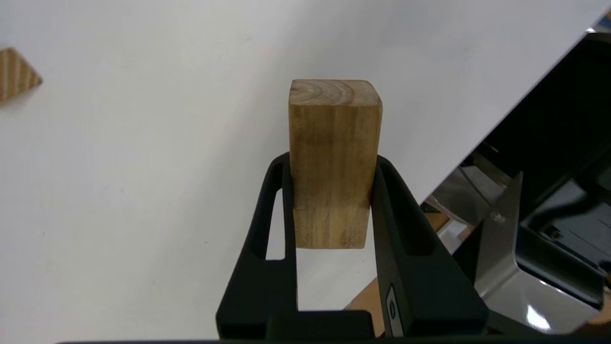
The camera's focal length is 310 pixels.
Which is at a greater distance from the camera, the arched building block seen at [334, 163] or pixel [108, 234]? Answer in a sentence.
Of the arched building block seen at [334, 163] and pixel [108, 234], the more remote from the camera is pixel [108, 234].
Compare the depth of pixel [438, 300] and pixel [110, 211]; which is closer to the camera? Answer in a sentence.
Between pixel [110, 211] and pixel [438, 300], the nearer to the camera turns out to be pixel [438, 300].
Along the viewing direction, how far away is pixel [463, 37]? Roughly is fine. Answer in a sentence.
In camera coordinates, pixel [463, 37] has a depth of 210 millimetres.
